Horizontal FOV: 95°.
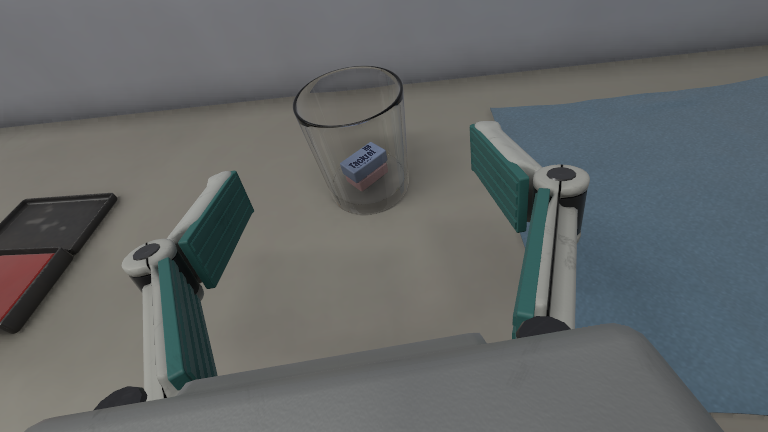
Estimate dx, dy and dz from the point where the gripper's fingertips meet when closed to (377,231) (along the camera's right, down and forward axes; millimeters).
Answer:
(8, 31, 114)

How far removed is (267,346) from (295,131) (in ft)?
0.799

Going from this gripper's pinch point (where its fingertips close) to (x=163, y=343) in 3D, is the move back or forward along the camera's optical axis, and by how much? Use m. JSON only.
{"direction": "back", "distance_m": 0.083}

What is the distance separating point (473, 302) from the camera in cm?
23.4

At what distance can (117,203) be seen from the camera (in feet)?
1.181

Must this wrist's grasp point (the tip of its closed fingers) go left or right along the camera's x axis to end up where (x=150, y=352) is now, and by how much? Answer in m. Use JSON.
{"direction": "left", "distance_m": 0.049}

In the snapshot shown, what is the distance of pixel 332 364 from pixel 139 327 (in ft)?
0.880

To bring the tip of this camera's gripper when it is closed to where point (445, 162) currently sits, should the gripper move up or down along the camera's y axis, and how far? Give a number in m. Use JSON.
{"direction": "up", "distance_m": 0.031}

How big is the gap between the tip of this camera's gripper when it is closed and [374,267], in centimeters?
10.8

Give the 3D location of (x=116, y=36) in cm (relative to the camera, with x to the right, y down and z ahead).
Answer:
(-30.7, -20.6, 40.8)

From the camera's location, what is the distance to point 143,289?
11.9 cm

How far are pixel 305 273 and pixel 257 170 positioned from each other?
5.74 inches

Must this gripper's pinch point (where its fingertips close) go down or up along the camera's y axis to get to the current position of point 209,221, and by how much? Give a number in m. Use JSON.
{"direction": "down", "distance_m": 0.021}

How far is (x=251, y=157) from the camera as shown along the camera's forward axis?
0.377 m

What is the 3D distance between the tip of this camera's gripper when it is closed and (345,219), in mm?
131

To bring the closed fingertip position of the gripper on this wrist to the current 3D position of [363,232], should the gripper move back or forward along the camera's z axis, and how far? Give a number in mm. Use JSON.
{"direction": "forward", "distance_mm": 116}

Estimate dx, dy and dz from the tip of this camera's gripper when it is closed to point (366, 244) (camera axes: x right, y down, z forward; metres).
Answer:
(-0.001, 0.041, 0.107)

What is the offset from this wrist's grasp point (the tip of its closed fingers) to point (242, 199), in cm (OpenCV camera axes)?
(-5.7, 1.0, 0.5)

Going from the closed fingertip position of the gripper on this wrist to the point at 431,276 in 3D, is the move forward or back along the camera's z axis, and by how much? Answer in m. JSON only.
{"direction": "forward", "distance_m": 0.080}

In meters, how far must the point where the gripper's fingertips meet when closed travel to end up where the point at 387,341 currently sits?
0.113
